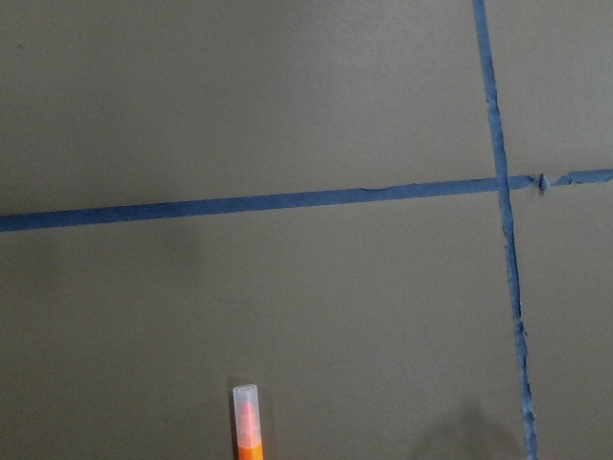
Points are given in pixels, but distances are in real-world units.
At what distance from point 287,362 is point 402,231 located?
122mm

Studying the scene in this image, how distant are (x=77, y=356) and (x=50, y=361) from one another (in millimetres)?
15

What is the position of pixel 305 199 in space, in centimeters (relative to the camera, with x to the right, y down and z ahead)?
(-0.1, -2.3, 30.8)

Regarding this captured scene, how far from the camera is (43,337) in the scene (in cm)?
27.2

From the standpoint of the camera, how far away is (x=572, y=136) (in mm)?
351

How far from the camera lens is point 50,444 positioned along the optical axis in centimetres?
27.0

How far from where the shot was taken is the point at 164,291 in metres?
0.287

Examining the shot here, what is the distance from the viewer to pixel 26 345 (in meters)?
0.270

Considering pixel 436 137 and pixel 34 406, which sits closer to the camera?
pixel 34 406

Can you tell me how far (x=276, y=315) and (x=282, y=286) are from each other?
0.066ft

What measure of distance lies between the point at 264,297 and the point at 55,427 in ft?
0.490

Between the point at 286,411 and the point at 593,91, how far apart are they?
1.125ft

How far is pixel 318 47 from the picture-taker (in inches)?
12.36

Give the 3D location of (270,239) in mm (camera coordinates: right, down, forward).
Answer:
(-25, 4, 302)

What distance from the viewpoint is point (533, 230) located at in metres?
0.341

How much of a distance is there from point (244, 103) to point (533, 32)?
0.771ft

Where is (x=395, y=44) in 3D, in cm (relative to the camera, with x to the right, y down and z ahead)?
(6.4, -13.7, 32.5)

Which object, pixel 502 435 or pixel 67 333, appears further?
pixel 502 435

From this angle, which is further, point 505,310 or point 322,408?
point 505,310

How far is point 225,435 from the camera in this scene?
0.952ft

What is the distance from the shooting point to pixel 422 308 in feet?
1.052
